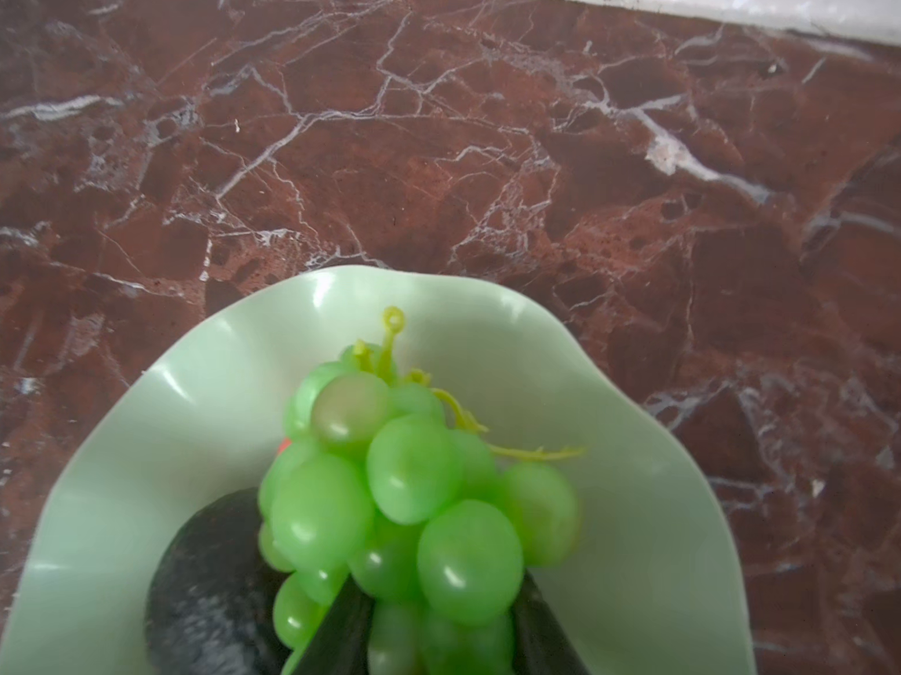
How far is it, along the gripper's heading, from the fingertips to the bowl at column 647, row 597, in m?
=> It's 0.01 meters.
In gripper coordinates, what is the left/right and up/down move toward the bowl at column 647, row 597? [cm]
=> Move 6 centimeters to the right and 3 centimeters down.
